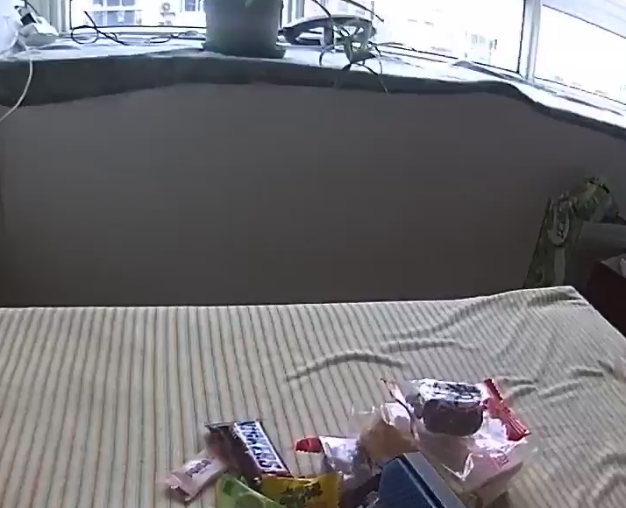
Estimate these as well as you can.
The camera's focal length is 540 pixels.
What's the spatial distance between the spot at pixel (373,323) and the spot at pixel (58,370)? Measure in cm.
29.1 centimetres

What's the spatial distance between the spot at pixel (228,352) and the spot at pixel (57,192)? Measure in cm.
53.4 centimetres

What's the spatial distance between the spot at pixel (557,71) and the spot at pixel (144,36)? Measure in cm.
154.5 centimetres

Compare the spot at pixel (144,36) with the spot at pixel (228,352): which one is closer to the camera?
the spot at pixel (228,352)

